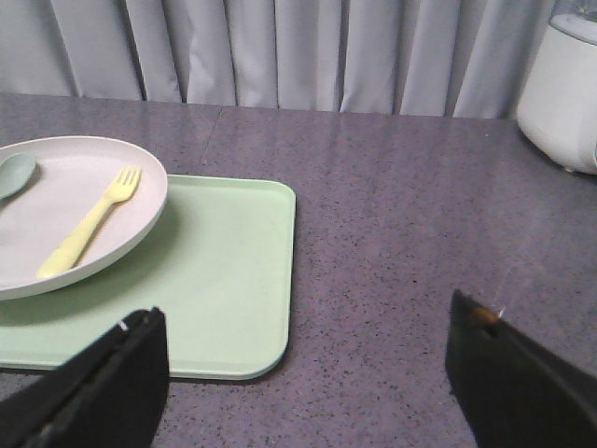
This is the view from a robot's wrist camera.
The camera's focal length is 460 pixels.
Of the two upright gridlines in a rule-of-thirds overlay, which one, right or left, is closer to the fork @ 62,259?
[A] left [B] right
[A]
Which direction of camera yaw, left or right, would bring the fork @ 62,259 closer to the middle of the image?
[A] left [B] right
[A]
